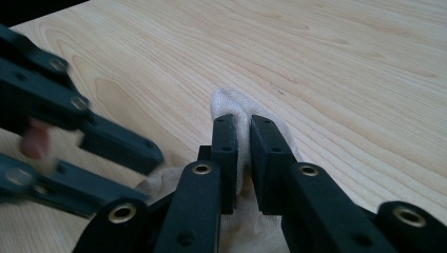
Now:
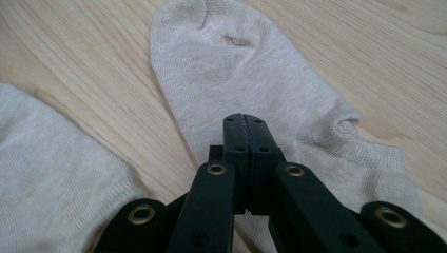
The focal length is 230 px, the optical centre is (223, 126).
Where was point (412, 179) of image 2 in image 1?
out of view
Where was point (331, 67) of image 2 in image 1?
[390, 124]
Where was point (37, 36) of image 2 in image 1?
[164, 116]
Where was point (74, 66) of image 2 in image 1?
[196, 136]
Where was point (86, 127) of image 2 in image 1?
hidden
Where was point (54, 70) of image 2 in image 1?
[182, 139]
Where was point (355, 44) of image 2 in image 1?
[403, 105]
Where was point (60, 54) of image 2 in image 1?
[183, 128]
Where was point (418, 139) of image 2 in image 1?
out of view
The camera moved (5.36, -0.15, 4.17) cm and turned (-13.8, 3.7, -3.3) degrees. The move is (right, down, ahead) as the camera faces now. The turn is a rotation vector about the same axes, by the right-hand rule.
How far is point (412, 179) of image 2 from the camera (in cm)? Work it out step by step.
Same point in image 1: out of view, so can't triangulate
Estimated depth: about 10.9 cm
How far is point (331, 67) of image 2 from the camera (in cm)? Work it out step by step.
Same point in image 1: (390, 124)
Lens distortion: small
With the camera's turn undone = (390, 124) rotated by (13.8, -3.7, 3.3) degrees = (374, 78)
Shift in x = 374 - 331 = 43 px
Pixels from centre = 374 - 223 = 151 px
Depth = (focal length * move right - pixels from centre * move ahead) / shift = (230 * 5.36 - 151 * 4.17) / 43 = (1232.8 - 629.67) / 43 = 603.13 / 43 = 14.0 cm
